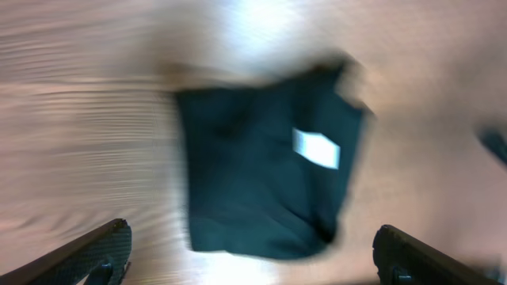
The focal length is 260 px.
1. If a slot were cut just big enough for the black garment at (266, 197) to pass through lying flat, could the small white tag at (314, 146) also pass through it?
Yes.
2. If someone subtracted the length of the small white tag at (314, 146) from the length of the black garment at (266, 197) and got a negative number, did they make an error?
Yes.
